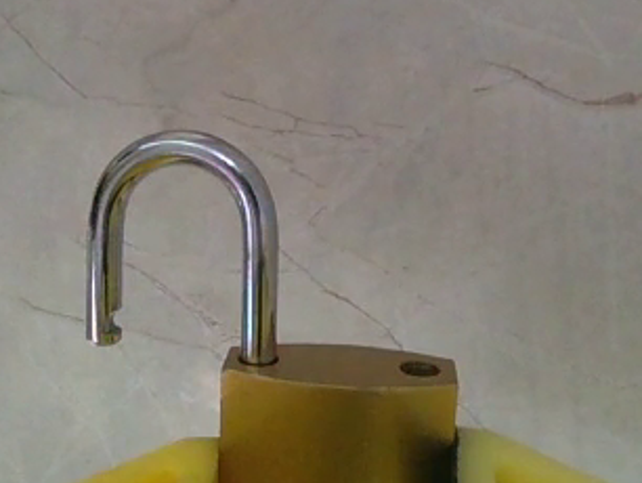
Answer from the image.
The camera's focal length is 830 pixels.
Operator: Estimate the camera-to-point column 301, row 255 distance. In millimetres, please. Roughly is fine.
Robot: 157mm.
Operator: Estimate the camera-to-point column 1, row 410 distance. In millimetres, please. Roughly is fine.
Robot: 195mm.
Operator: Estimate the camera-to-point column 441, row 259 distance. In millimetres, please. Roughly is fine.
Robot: 145mm.
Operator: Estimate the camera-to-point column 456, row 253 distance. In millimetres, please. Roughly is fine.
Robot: 144mm.
